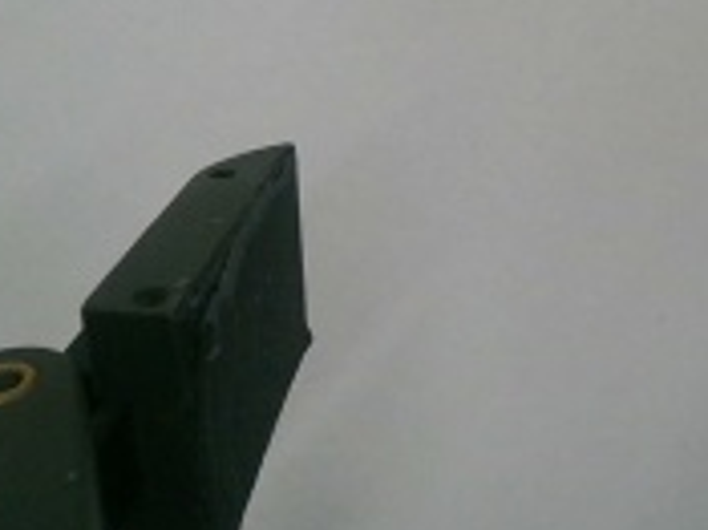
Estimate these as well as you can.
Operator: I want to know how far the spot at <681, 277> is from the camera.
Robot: Depth: 207 mm.
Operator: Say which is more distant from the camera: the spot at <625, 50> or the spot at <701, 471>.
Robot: The more distant is the spot at <625, 50>.
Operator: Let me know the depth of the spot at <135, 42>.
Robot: It's about 198 mm away.
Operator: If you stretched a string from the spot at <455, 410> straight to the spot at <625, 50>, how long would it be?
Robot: Roughly 125 mm in a straight line.
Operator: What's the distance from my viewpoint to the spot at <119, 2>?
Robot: The depth is 202 mm.
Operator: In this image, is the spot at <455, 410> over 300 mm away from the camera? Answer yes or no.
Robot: No.
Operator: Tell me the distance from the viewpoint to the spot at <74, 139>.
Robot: Around 183 mm.
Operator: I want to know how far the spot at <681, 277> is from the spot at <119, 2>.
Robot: Best guess: 146 mm.
